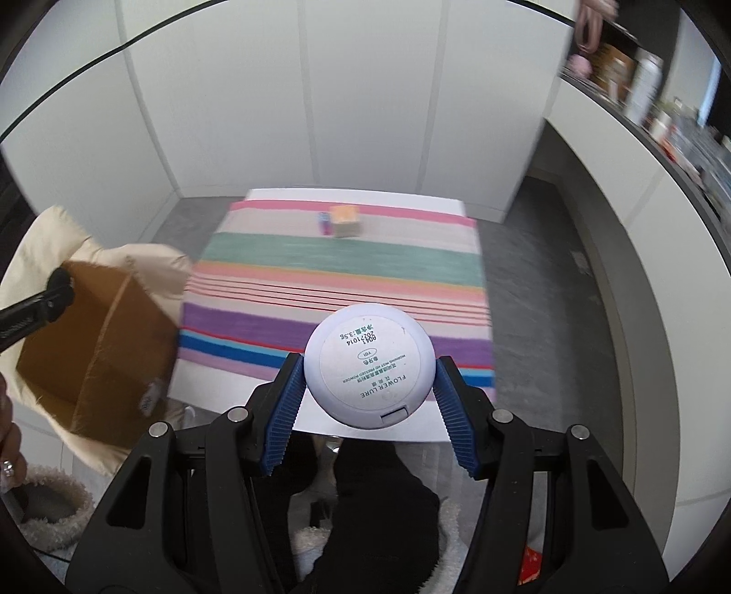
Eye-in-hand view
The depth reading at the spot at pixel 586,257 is 1.18 metres.
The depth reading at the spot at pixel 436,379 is 0.11 metres.
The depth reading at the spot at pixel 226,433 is 0.06 metres.
